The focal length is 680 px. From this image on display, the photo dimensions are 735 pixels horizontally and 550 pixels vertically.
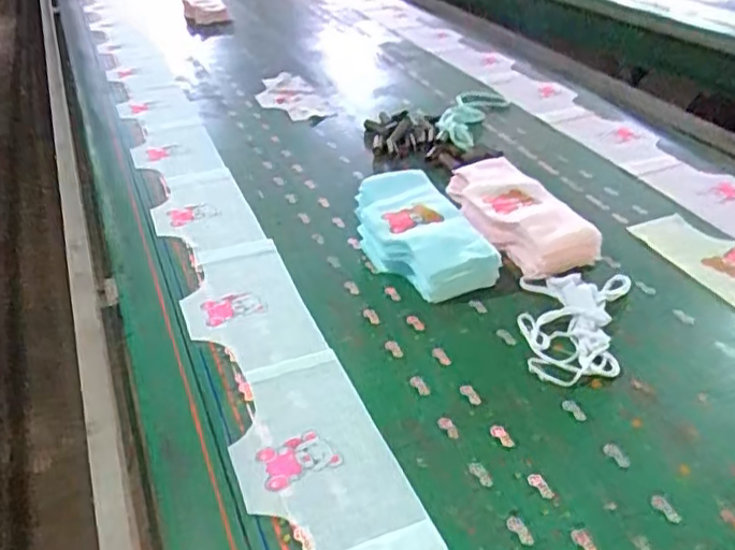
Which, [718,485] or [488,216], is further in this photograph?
[488,216]

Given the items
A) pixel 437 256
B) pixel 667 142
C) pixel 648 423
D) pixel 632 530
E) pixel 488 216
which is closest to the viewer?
pixel 632 530

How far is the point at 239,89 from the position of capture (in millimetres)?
1641

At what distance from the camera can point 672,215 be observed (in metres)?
1.177

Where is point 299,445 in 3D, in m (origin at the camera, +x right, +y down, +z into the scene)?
(-0.078, 0.196, 0.784)

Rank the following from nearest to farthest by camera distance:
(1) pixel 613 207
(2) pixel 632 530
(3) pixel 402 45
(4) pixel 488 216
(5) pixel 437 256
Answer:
(2) pixel 632 530 → (5) pixel 437 256 → (4) pixel 488 216 → (1) pixel 613 207 → (3) pixel 402 45

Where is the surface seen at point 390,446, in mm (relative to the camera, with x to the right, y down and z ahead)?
(27, 198, 789)

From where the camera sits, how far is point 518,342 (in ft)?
3.039

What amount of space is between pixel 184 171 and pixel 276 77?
1.957ft

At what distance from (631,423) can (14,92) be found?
2446 mm

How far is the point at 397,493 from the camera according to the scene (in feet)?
2.376

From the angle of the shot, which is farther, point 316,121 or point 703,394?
point 316,121

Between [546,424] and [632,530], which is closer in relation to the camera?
[632,530]

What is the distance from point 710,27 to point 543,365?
1.687 meters

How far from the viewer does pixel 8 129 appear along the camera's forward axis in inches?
96.90

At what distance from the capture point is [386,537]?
0.684m

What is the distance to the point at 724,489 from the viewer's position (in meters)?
0.721

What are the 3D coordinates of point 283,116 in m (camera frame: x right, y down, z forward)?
(-0.195, -0.366, 1.576)

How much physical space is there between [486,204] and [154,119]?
0.914 m

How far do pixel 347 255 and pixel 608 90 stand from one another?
0.980 metres

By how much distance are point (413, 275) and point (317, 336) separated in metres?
0.188

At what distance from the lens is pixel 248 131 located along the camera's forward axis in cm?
153.6

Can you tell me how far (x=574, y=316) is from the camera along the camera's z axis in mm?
935
